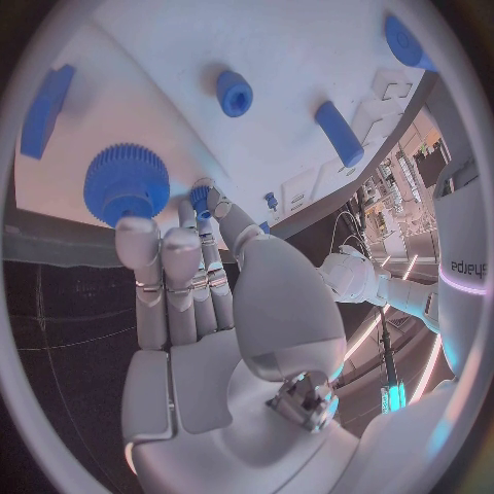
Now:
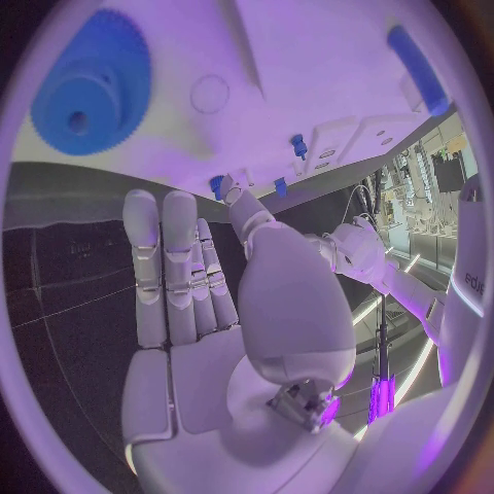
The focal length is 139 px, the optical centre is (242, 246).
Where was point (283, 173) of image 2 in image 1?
[265, 219]
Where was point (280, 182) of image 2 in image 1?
[263, 226]
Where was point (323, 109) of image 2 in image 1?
[284, 172]
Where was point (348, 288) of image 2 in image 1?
[347, 312]
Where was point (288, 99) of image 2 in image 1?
[255, 175]
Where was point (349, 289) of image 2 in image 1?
[348, 312]
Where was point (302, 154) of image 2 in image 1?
[274, 207]
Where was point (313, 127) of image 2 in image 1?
[280, 184]
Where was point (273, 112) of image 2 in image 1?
[246, 185]
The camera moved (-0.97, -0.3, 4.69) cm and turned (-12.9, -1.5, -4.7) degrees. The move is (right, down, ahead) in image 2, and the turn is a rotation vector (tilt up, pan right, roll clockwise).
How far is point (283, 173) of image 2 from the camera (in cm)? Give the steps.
Match in image 1: (265, 219)
Lens distortion: too large to triangulate
Estimated depth ≈ 21.4 cm
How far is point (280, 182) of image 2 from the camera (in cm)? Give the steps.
Match in image 1: (263, 226)
Lens distortion: too large to triangulate
Estimated depth ≈ 23.3 cm
